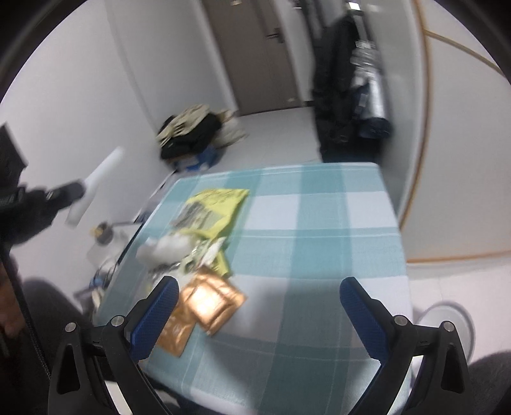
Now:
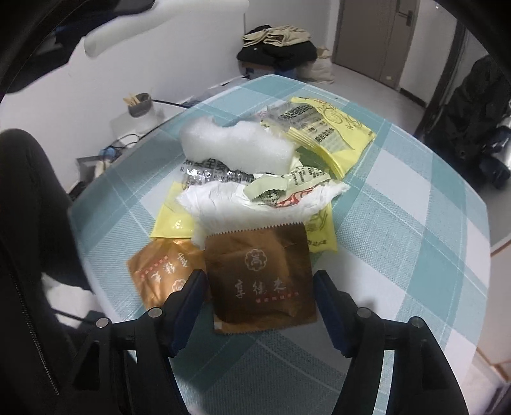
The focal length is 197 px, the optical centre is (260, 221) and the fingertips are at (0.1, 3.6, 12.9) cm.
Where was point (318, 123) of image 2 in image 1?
[202, 211]
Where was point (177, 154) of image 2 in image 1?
[142, 268]
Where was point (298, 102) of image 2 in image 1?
[191, 202]
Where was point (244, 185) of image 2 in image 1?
[177, 269]
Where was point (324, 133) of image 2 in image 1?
[204, 219]
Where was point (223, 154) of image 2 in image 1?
[162, 259]
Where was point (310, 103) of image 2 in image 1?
[198, 198]
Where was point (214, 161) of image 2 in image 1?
[161, 265]
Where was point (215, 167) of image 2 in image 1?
[163, 267]
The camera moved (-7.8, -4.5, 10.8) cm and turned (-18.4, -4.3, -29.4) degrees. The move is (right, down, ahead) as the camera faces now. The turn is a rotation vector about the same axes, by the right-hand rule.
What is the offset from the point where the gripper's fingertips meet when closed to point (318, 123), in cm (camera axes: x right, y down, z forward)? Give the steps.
Same point in image 1: (202, 211)
Lens distortion: too large to triangulate
Depth by eye ~ 15.5 cm
Right of the camera ~ 5.2 cm
Down from the camera ~ -8.8 cm
From the fingertips = (right, down, depth) - fingertips = (5.2, -8.8, 15.5) - (0.1, 3.6, 12.9) = (5.1, -12.4, 2.6) cm
Is that point where the fingertips would close? no
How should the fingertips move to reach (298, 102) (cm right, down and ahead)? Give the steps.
Same point in image 1: (191, 202)
Lens distortion: too large to triangulate
Depth by eye ~ 17.7 cm
Right of the camera ~ 4.0 cm
Down from the camera ~ -12.4 cm
From the fingertips = (right, down, depth) - fingertips = (4.0, -12.4, 17.7) - (0.1, 3.6, 12.9) = (3.9, -16.0, 4.8) cm
Is that point where the fingertips would close? no
